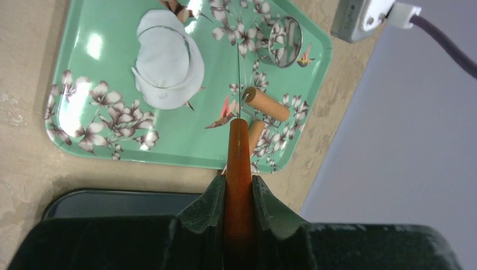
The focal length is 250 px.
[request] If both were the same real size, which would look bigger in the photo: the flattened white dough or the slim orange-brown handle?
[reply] the slim orange-brown handle
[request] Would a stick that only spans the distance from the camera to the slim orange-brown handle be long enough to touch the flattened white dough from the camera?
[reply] no
